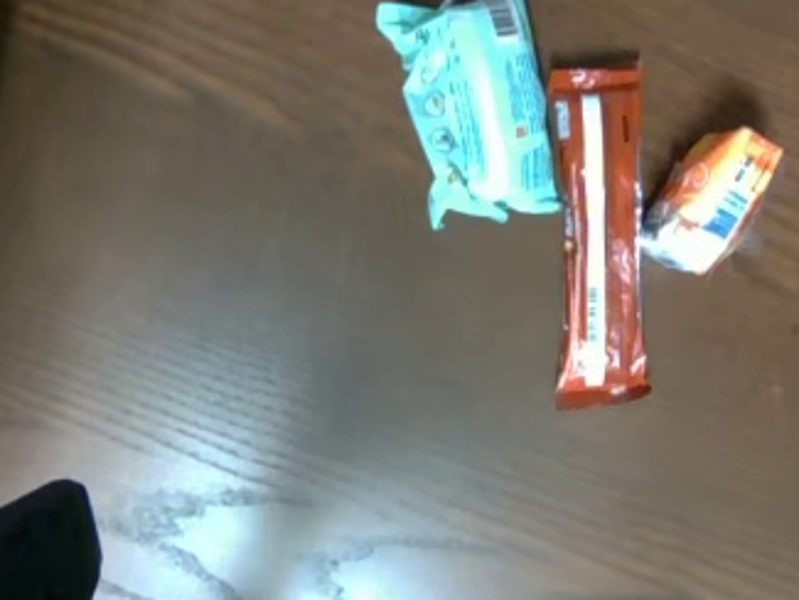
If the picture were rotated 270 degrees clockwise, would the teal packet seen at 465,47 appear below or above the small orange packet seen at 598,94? below
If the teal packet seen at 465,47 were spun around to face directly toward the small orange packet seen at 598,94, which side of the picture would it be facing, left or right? right
